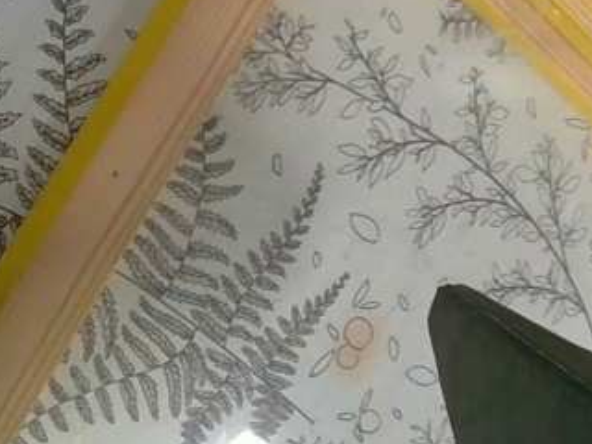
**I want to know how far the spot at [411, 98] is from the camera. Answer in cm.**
approx. 20.1 cm

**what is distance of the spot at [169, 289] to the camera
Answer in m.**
approx. 0.176 m

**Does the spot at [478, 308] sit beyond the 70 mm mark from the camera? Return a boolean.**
true

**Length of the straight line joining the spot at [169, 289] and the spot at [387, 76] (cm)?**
approx. 7.4 cm

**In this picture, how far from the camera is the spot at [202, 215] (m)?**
approx. 0.178 m

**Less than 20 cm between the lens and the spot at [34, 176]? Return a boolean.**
true

